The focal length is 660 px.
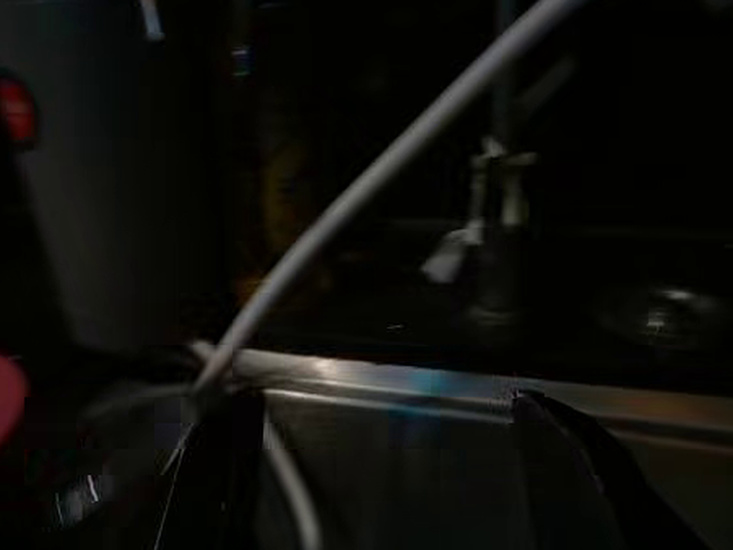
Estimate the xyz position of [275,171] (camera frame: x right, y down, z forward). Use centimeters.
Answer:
(-5.9, -6.6, 42.6)

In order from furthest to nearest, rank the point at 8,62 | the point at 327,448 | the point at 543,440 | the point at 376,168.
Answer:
1. the point at 327,448
2. the point at 8,62
3. the point at 376,168
4. the point at 543,440

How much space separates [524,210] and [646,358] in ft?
0.372

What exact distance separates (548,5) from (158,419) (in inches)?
13.40

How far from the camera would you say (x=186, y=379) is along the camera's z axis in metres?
0.447

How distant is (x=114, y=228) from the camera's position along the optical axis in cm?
39.8

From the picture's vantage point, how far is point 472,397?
1.326ft

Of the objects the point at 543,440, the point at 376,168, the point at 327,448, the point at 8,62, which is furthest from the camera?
the point at 327,448

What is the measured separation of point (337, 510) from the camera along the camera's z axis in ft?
1.455

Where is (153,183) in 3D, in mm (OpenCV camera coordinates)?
(-129, -55, 396)

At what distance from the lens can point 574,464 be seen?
0.087 metres

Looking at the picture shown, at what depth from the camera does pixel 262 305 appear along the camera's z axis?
0.334m

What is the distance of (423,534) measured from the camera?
43.3 cm

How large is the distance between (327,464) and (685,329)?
240 millimetres

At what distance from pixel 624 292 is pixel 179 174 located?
29.7 cm

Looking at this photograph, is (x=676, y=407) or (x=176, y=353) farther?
(x=176, y=353)

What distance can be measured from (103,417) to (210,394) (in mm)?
126

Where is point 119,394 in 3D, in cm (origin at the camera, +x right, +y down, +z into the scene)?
(-16.8, 8.1, 43.6)

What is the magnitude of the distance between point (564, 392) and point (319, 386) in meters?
0.154

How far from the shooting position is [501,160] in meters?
0.377

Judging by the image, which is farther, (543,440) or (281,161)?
(281,161)

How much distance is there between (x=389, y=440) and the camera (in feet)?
1.376

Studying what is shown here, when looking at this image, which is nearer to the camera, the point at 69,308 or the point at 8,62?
the point at 8,62
